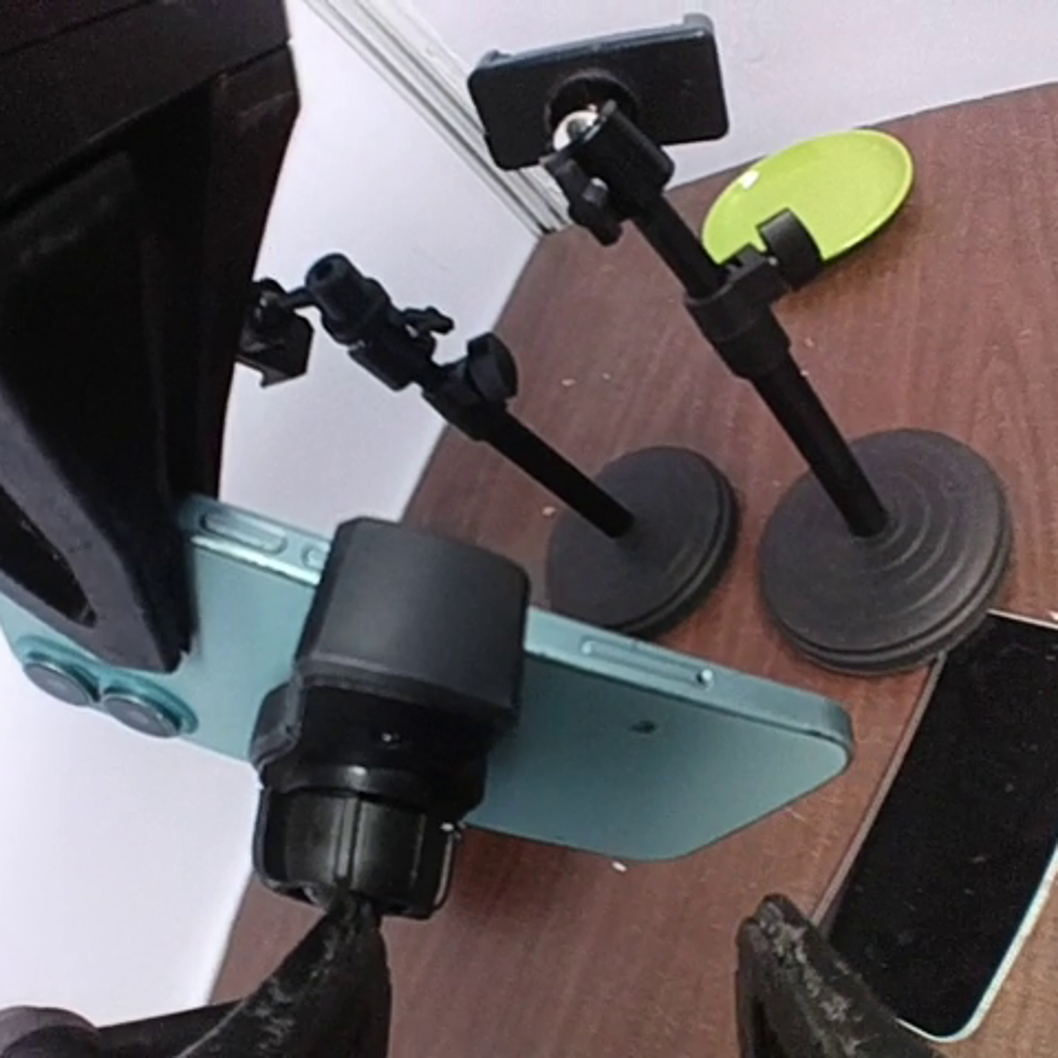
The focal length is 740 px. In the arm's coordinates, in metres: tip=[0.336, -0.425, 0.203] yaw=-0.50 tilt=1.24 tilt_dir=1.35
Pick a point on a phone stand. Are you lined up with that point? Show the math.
Phone stand: pixel (882, 552)
Going straight down, the gripper lands at: (899, 992)
Error right in the image: about 0.037 m (measured parallel to the ground, though from here the point appears left of the landing spot)
Error up in the image: about 0.157 m
Image right, in the arm's axes = (cos(yaw), sin(yaw)) = (cos(-0.50), sin(-0.50)) = (0.878, -0.479)
Image up, in the arm's axes = (-sin(yaw), cos(yaw)) = (0.479, 0.878)
Move = error right * image right + error up * image up = 0.037 * (0.878, -0.479) + 0.157 * (0.479, 0.878) = (0.108, 0.120) m
Goal = tip + move = (0.336, -0.425) + (0.108, 0.120) = (0.444, -0.305) m
Length of the move = sqrt(0.108^2 + 0.120^2) = 0.161 m
Lined up (within 0.02 m)? 0.161 >= 0.02, so no
